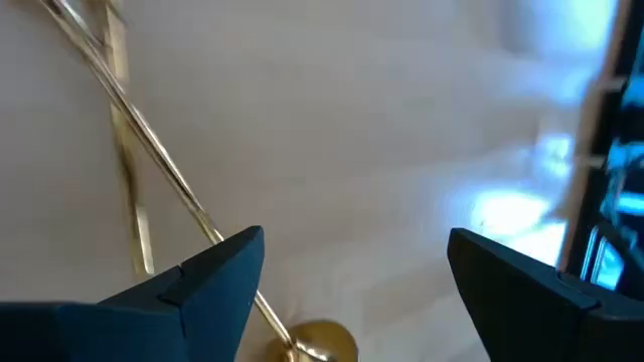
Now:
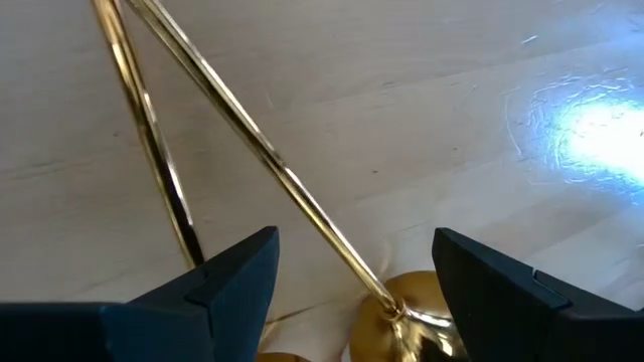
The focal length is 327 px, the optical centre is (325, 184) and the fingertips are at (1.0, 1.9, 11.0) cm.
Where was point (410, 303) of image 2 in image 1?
[303, 340]
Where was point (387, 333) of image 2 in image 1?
[284, 360]
